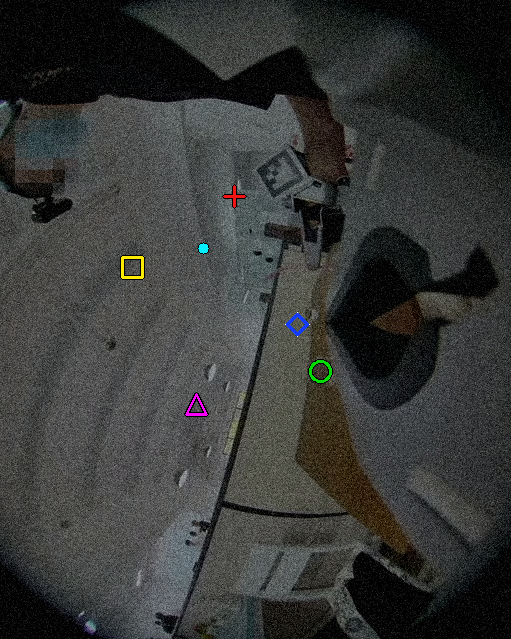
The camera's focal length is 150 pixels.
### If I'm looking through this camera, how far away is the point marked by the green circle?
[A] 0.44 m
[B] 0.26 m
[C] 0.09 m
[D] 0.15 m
[A] 0.44 m

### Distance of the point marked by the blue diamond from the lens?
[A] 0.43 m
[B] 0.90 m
[B] 0.90 m

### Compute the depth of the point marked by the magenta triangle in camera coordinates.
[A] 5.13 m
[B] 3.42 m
[A] 5.13 m

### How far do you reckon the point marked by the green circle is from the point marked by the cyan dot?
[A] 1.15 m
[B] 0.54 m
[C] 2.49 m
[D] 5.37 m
[C] 2.49 m

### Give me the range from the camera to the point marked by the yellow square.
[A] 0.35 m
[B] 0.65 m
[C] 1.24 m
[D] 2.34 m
[D] 2.34 m

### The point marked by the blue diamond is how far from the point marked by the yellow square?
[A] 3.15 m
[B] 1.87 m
[A] 3.15 m

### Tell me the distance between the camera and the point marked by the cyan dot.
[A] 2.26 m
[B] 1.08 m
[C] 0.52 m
[A] 2.26 m

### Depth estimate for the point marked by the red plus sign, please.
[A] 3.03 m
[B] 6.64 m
[A] 3.03 m

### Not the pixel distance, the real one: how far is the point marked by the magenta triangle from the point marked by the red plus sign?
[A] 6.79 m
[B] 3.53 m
[A] 6.79 m

